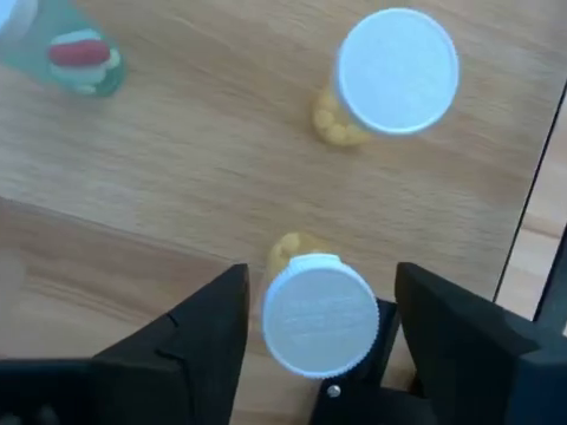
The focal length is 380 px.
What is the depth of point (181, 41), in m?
0.13
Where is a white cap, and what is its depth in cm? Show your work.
Position in the image: (320, 320)
Edges: (274, 279), (363, 357)
Size in pixels = sqrt((363 - 274)^2 + (357 - 279)^2) = 118 px
Physical size ≈ 2.6 cm
Distance = focal length * physical size / size in pixels = 380 * 2.6 / 118 = 8.4 cm
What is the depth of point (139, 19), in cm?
13.2
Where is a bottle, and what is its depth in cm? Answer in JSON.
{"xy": [33, 34], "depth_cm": 8.4}
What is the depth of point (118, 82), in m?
0.13
